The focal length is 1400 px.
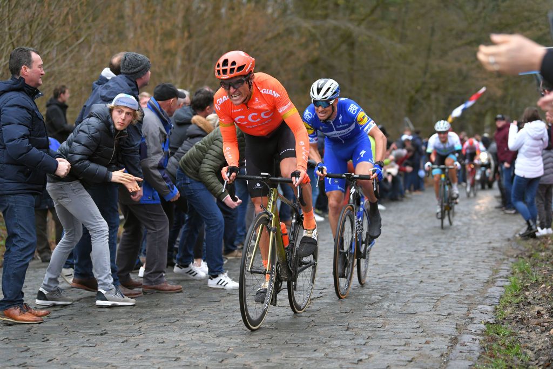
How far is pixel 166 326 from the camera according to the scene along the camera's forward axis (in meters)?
13.0

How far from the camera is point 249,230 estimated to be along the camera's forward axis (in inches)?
465

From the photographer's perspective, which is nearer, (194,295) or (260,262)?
(260,262)

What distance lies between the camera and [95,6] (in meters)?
28.5

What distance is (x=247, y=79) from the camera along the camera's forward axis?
12.4 m

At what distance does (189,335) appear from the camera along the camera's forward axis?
479 inches

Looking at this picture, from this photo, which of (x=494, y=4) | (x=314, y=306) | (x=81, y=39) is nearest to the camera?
(x=314, y=306)

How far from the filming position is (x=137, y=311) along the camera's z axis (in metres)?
14.3

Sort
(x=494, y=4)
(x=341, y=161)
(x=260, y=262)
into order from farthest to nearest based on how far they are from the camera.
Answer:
(x=494, y=4)
(x=341, y=161)
(x=260, y=262)

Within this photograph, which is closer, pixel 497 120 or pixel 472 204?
pixel 497 120

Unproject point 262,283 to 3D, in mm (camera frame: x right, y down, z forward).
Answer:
(-122, 879, 12477)

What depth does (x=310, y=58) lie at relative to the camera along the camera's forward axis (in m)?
53.7

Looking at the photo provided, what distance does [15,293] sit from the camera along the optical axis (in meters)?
13.1

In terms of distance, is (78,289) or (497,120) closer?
(78,289)

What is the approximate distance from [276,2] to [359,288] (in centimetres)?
3489

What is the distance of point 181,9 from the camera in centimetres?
4100

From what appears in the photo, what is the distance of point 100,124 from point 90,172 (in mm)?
543

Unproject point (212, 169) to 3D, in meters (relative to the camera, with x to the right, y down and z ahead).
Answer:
(-0.75, -0.18, 16.41)

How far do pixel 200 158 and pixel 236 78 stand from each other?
4568 millimetres

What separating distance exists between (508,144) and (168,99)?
10.1 meters

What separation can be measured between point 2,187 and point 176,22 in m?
28.1

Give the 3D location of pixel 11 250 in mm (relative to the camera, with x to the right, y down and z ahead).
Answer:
(-2472, 619, 13070)

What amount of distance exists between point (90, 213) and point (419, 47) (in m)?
60.8
